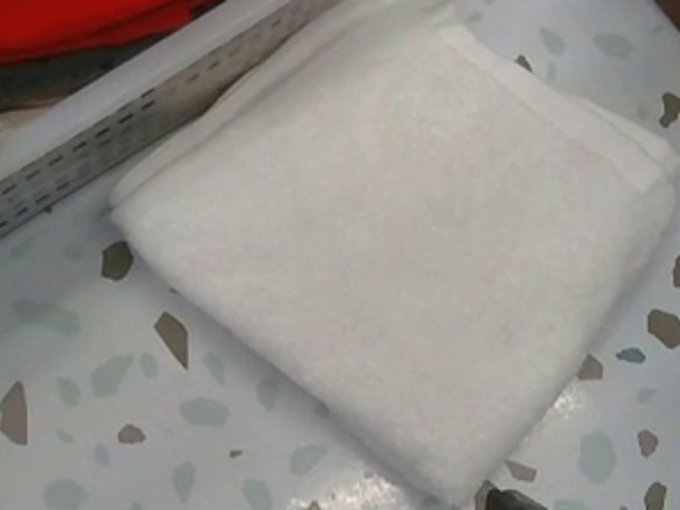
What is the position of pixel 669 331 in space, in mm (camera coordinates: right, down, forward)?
(141, 33, 388)

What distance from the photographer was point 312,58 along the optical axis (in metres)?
0.394

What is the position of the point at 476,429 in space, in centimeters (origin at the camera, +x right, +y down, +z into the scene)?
(5.1, 6.6, 33.6)

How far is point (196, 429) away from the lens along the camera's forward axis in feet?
1.181

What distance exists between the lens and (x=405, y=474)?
341 mm

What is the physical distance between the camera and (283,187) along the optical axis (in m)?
0.368

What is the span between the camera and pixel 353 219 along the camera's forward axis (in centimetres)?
36.8

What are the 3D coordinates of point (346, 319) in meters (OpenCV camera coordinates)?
(0.002, 0.026, 0.350)

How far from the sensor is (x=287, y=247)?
36.0 centimetres

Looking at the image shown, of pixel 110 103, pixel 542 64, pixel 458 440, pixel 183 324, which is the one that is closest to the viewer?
pixel 110 103

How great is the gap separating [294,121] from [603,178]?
0.421 feet

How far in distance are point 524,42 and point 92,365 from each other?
256 mm

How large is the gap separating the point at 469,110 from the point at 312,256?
0.306 feet

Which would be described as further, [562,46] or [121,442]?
[562,46]

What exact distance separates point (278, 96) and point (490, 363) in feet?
0.462

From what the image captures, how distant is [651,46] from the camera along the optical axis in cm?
44.9

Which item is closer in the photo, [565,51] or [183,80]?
[183,80]

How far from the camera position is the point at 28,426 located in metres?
0.357

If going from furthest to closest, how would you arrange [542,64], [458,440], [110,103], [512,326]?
1. [542,64]
2. [512,326]
3. [458,440]
4. [110,103]

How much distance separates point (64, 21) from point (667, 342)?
0.894 feet

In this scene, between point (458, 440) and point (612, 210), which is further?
point (612, 210)

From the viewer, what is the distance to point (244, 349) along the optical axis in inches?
14.78

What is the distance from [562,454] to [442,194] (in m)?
0.117
